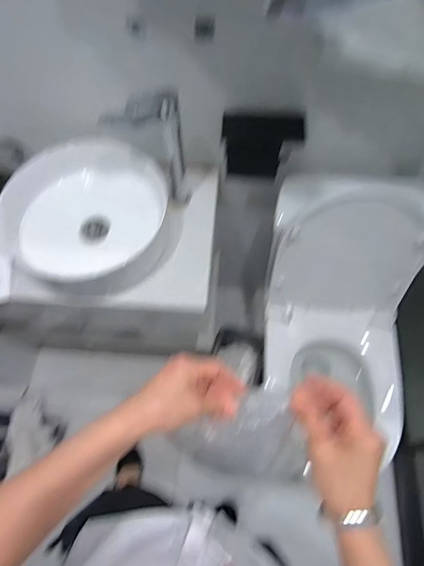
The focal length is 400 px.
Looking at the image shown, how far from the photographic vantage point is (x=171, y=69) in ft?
2.49

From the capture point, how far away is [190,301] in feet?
2.78

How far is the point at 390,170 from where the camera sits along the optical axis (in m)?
0.95

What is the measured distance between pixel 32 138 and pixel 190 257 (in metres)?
0.54

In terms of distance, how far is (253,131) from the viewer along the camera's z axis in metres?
0.83

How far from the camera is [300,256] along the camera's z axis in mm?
1011

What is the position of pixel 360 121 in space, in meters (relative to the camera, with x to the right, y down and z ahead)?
(0.309, -0.334, 0.826)

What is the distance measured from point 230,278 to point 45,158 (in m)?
0.75

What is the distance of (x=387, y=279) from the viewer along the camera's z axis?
104.3 cm

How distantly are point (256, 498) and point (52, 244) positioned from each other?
929 millimetres

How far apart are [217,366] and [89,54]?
2.228 feet

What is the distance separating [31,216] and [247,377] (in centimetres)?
79.4

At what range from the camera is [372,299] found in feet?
3.53

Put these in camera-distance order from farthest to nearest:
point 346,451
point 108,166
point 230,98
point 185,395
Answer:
point 108,166, point 230,98, point 185,395, point 346,451

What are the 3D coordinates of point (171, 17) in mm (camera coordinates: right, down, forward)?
(-71, -463, 694)

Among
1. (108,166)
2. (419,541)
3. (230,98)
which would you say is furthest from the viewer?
(419,541)

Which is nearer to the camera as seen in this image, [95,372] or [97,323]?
[97,323]

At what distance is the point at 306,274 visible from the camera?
3.439 ft

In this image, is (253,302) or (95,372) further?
(253,302)

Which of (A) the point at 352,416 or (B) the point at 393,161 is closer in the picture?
(A) the point at 352,416

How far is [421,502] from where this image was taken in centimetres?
119.3

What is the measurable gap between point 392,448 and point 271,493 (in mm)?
395

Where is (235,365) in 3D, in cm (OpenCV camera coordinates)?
(7.8, 26.9, 129.3)
